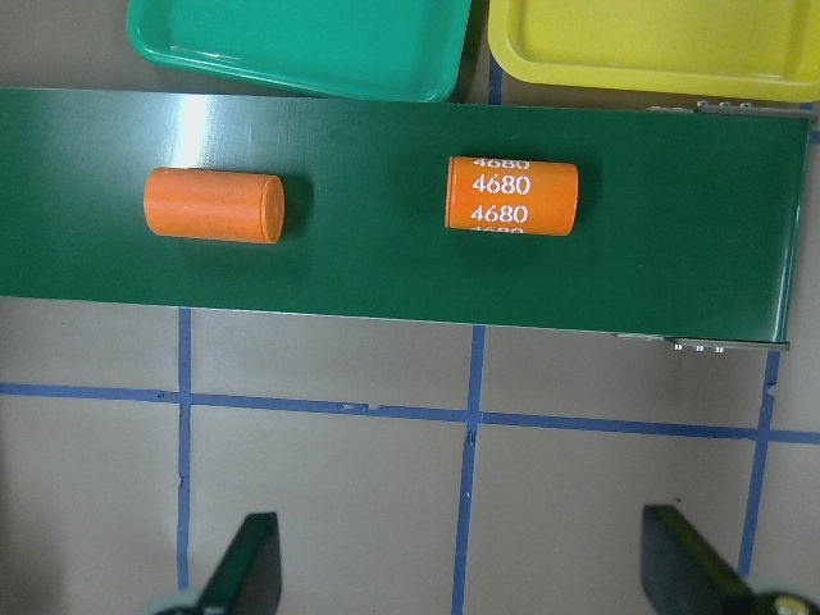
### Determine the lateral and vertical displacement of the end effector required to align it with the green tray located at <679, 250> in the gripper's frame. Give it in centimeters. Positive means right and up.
[+16.7, +6.9]

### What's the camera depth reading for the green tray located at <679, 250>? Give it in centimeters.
40.2

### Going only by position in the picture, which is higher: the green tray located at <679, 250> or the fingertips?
the green tray located at <679, 250>

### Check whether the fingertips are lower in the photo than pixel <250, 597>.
no

